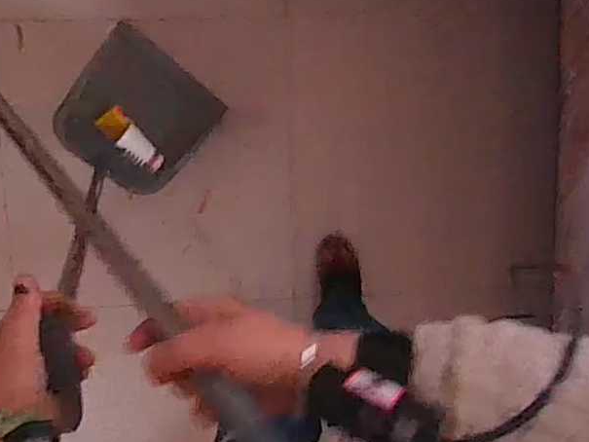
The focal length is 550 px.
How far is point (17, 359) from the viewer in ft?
1.32

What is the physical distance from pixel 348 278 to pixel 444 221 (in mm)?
363

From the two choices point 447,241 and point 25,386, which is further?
point 447,241

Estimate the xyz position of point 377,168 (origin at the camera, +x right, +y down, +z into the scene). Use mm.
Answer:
(221, -138, 1464)

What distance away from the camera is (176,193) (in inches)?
48.62

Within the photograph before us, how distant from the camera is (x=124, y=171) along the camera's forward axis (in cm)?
103.8

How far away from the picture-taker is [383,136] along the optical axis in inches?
56.65

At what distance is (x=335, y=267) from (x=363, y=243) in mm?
351

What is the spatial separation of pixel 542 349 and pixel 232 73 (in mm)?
1149

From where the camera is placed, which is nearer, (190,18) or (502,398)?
(502,398)

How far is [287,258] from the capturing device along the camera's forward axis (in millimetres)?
1253

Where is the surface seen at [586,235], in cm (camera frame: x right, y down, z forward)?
(42.9, 2.1, 78.6)

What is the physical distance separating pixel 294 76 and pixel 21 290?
927 millimetres

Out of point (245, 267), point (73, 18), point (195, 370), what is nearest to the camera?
point (195, 370)

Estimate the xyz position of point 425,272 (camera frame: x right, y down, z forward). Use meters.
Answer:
(0.349, 0.136, 1.442)

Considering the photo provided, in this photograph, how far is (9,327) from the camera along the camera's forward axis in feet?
1.33

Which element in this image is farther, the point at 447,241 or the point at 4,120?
the point at 447,241

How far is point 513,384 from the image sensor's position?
0.946 ft

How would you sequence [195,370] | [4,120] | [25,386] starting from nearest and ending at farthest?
[195,370], [25,386], [4,120]

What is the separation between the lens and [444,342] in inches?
12.33

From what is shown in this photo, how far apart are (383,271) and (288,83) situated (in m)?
0.58

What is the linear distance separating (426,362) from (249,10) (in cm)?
113.3

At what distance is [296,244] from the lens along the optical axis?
125.2 centimetres
